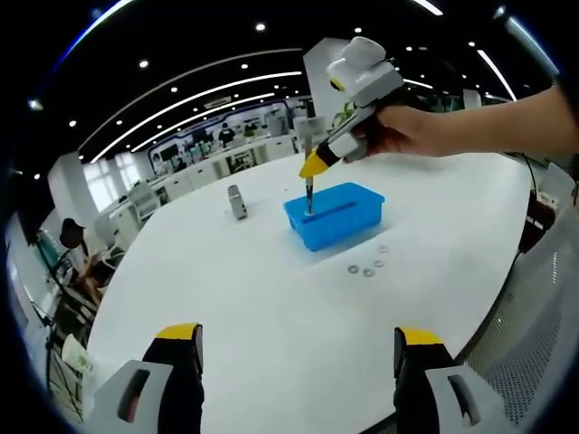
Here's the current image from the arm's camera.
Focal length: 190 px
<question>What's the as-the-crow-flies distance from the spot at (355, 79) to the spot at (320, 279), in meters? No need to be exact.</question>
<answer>around 0.26 m</answer>
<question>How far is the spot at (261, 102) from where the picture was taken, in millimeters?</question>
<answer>around 4205 mm</answer>
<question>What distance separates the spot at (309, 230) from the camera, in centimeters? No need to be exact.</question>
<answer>around 30 cm</answer>
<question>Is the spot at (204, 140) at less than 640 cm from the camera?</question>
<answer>yes</answer>
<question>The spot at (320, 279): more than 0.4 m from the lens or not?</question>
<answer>no</answer>
